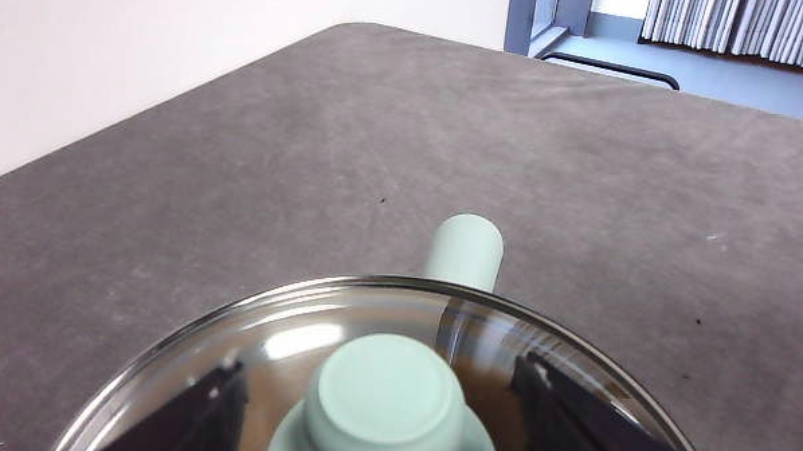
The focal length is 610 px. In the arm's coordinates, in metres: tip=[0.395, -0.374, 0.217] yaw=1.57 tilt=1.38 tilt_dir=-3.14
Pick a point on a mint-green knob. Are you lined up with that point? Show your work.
Mint-green knob: pixel (380, 423)
Going straight down, the gripper lands at: (388, 375)
Error right in the image ≈ -0.001 m
Error up in the image ≈ -0.013 m
Image right, in the arm's axes = (cos(yaw), sin(yaw)) = (cos(1.57), sin(1.57)) = (0.001, 1.000)
Image up, in the arm's axes = (-sin(yaw), cos(yaw)) = (-1.000, 0.001)
Move = error right · image right + error up · image up = -0.001 · (0.001, 1.000) + (-0.013) · (-1.000, 0.001) = (0.013, -0.001) m
Target = tip + move = (0.395, -0.374) + (0.013, -0.001) = (0.408, -0.375) m
Length of the move = √(0.013² + (-0.001)²) = 0.013 m
Lined up (within 0.02 m)? 0.013 < 0.02, so yes
